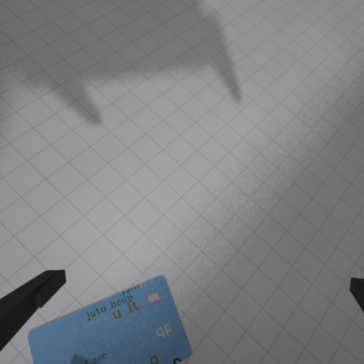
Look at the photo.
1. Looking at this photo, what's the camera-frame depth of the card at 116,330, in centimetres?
20.3 cm
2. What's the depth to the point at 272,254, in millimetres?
232 mm
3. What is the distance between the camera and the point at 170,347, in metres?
0.202 m
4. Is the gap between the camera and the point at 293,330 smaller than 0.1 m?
no
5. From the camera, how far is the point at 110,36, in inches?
11.6 in
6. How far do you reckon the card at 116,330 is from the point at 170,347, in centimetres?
3.5 cm
